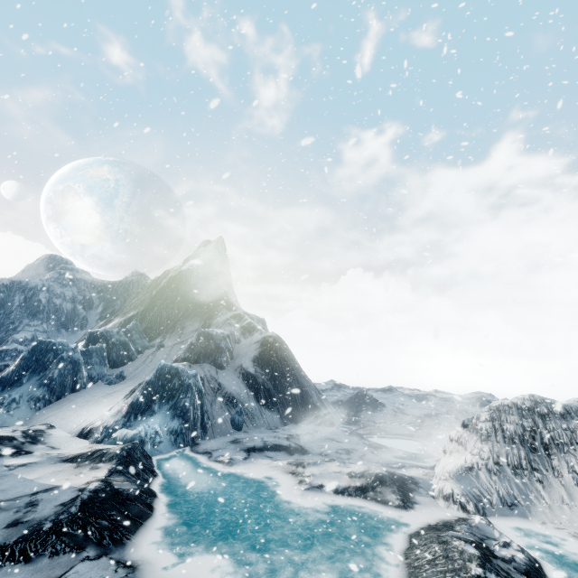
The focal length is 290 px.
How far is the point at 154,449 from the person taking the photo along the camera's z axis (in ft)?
64.4

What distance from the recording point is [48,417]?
2414 centimetres

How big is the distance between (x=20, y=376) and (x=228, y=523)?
27.9 metres

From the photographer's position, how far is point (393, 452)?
23188 millimetres

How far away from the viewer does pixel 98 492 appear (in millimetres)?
11492

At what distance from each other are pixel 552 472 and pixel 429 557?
35.1ft

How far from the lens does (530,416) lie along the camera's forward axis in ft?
55.2

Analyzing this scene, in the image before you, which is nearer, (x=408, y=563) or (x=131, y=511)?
(x=408, y=563)

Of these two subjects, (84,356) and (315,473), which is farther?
(84,356)

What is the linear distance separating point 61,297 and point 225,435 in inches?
2645

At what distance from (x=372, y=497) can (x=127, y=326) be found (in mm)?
38613

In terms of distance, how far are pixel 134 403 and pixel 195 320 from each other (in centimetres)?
2403

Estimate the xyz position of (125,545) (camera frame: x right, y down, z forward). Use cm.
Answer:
(-535, 840, 948)

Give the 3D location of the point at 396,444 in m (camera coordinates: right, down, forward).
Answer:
(10.13, 14.74, 27.34)

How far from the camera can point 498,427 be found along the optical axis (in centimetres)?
1688

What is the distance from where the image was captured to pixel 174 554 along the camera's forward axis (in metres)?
9.52

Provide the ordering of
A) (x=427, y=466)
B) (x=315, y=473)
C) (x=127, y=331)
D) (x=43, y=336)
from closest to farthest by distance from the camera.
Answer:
(x=315, y=473) → (x=427, y=466) → (x=127, y=331) → (x=43, y=336)

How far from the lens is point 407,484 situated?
15344mm

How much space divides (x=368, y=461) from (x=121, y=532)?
15716mm

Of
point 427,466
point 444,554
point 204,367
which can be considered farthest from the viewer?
point 204,367

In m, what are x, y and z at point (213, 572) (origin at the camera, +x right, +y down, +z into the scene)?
(-2.28, 8.57, 8.75)

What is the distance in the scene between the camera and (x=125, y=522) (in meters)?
10.5

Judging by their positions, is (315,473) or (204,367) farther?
(204,367)
